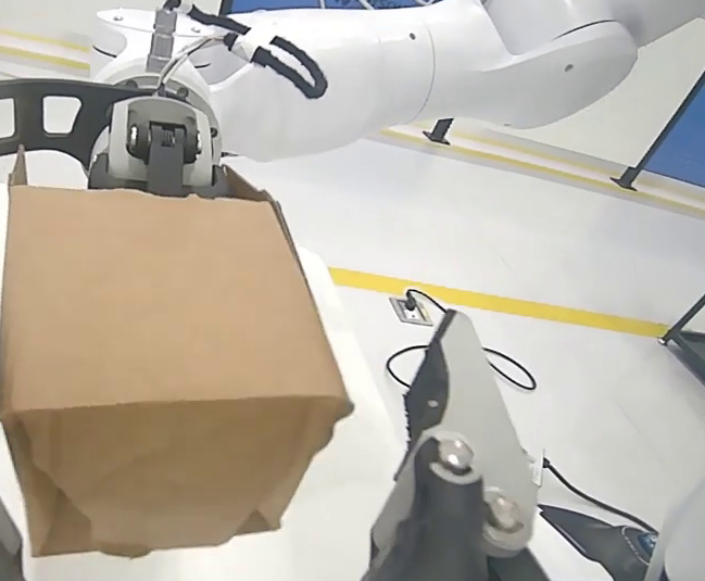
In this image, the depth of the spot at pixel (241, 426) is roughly 0.10 m.
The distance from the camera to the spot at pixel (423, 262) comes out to 2.19 m.
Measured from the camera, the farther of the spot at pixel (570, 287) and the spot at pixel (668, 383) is the spot at pixel (570, 287).
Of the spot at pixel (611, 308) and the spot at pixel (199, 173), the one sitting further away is the spot at pixel (611, 308).
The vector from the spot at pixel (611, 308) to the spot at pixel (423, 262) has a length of 0.80 m.
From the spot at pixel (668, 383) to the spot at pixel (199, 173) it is 2.28 m.
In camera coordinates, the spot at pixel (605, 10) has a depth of 0.39 m.
